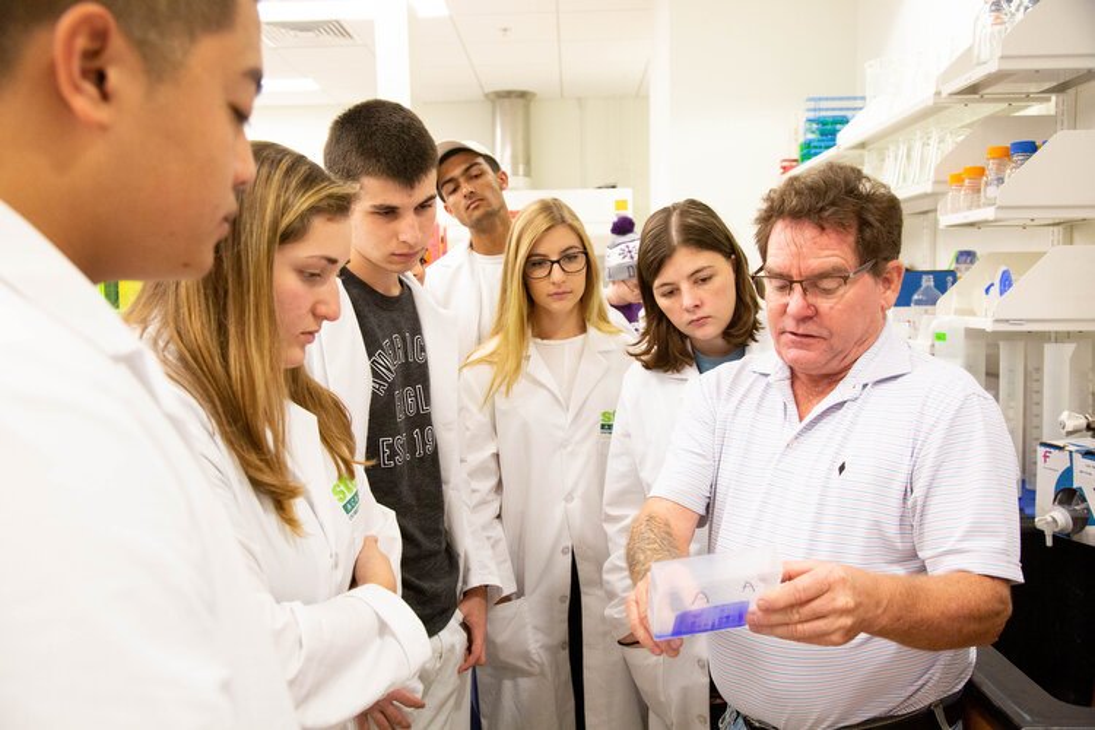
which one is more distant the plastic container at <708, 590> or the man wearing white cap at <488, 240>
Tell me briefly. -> My answer is the man wearing white cap.
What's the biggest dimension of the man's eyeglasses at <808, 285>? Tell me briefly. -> Maybe 0.15 metres.
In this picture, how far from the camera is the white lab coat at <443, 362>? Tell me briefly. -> It's about 1.82 metres away.
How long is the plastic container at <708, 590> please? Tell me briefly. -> Probably 0.16 metres.
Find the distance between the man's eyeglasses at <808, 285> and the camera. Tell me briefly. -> Looks like 1.46 metres.
